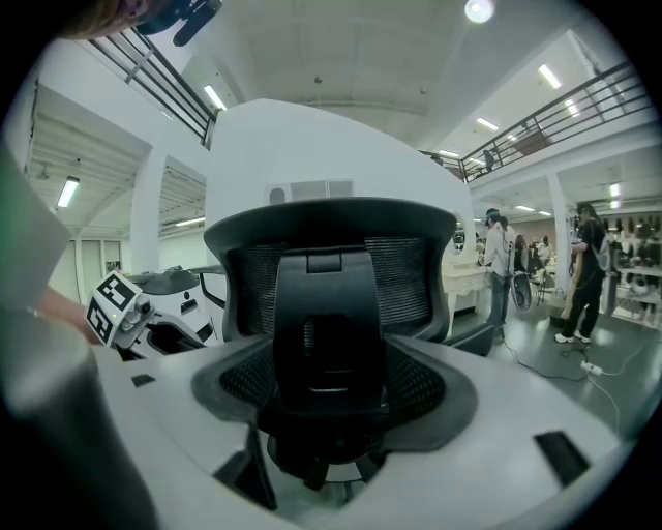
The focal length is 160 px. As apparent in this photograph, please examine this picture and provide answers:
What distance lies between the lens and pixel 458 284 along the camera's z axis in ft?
5.015

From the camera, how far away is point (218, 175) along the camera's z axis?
1758mm

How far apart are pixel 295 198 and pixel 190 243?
4149 mm

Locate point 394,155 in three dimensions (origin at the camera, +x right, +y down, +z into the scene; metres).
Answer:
(0.851, -1.423, 1.796)

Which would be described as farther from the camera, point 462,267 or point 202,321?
point 462,267

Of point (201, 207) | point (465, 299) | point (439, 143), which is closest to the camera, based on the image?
point (465, 299)

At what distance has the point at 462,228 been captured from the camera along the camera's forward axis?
1.949 m

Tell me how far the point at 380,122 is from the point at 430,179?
17.754ft

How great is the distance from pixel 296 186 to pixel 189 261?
4314 mm

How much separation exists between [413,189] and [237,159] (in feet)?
7.932

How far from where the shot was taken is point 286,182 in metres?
1.586

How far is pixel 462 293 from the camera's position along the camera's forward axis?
1531mm

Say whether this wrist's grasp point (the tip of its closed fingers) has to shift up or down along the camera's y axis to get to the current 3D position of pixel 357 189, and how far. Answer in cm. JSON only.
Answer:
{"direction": "up", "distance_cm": 89.0}

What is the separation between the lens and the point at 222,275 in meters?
1.314

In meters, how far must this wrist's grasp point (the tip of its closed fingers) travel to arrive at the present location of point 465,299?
2.931

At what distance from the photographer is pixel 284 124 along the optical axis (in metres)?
1.686

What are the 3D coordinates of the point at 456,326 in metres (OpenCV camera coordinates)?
(1.748, 0.920, 1.745)

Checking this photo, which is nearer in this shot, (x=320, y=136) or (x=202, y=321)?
(x=202, y=321)

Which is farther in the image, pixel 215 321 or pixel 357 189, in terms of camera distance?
pixel 357 189

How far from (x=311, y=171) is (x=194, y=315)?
183.2 cm

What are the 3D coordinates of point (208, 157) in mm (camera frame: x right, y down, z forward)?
(-1876, -1569, 1743)

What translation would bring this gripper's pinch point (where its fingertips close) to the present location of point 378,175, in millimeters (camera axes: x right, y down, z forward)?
(586, -1122, 1662)

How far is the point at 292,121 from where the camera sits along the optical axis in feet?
5.529

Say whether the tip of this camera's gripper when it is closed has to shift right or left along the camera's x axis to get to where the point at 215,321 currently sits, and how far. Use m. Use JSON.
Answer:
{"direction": "left", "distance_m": 1.115}

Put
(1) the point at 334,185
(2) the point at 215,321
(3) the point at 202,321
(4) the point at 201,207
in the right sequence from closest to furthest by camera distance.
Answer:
(3) the point at 202,321 < (2) the point at 215,321 < (1) the point at 334,185 < (4) the point at 201,207

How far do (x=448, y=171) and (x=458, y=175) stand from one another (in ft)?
9.793

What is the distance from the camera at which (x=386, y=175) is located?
1.780 metres
